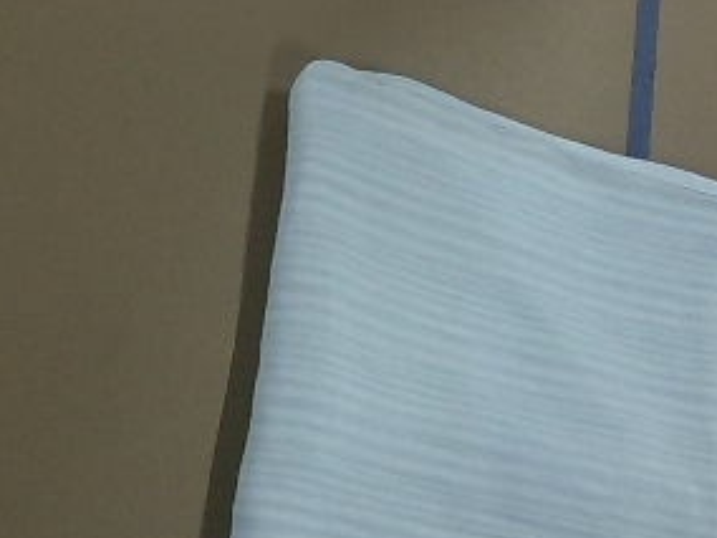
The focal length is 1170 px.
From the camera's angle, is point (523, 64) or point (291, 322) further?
point (523, 64)

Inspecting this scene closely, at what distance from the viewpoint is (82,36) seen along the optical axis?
0.355 meters

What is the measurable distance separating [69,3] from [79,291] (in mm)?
92

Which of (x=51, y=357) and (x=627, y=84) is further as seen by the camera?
(x=627, y=84)

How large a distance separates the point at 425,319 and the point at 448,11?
0.369ft

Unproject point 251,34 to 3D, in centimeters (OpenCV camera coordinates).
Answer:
(-3.5, -7.7, 38.0)

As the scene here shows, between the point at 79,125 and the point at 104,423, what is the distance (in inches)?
3.52

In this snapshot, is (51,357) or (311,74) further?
(311,74)

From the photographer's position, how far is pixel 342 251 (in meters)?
0.376

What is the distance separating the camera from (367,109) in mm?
391

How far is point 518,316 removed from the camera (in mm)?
400

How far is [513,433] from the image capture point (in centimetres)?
38.8

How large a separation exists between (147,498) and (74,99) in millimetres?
120

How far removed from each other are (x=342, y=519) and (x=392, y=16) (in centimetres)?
17.0

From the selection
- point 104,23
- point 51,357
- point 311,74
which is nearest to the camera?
point 51,357

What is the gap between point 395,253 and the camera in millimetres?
385

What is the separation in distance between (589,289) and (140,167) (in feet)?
0.533

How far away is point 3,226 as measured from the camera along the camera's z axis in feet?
1.088

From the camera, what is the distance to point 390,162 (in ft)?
1.284

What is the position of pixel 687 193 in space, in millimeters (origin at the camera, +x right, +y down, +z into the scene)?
(120, -28, 440)

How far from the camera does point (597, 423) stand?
40.2 centimetres

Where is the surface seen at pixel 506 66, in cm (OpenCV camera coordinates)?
(5.3, -7.2, 42.1)

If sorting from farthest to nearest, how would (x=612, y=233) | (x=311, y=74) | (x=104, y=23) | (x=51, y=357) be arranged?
(x=612, y=233) → (x=311, y=74) → (x=104, y=23) → (x=51, y=357)
